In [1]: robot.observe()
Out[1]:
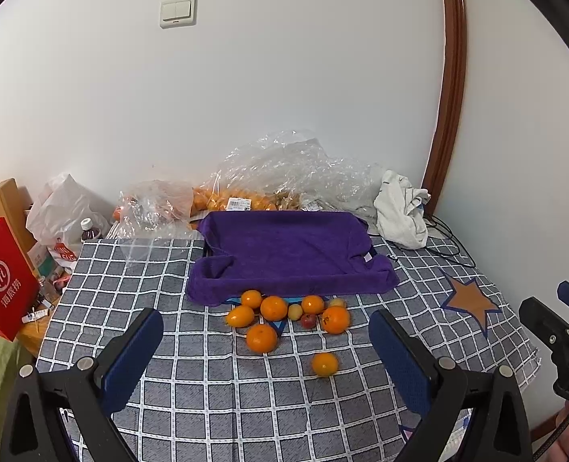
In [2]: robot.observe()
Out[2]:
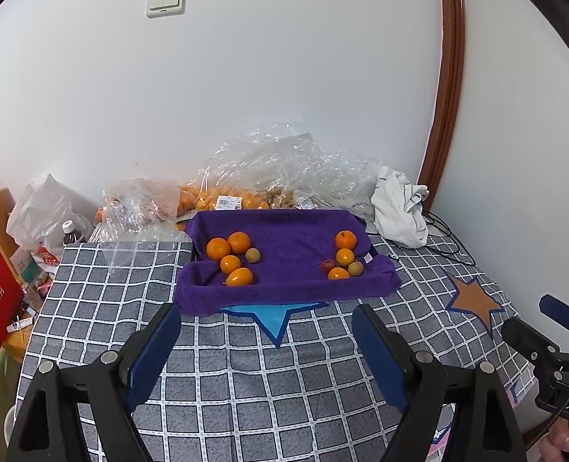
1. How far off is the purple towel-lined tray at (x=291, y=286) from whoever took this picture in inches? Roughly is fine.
14in
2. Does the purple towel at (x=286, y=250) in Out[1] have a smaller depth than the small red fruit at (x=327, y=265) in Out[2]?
no
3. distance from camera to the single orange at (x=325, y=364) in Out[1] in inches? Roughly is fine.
11in
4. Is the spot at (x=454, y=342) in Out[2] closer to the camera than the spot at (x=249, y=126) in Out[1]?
yes
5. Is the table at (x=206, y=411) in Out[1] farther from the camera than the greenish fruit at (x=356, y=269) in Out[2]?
no
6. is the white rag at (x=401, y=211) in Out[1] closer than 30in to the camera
yes
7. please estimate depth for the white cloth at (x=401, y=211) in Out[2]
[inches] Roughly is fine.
20in
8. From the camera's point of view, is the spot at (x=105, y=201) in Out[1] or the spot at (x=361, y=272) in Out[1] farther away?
the spot at (x=105, y=201) in Out[1]
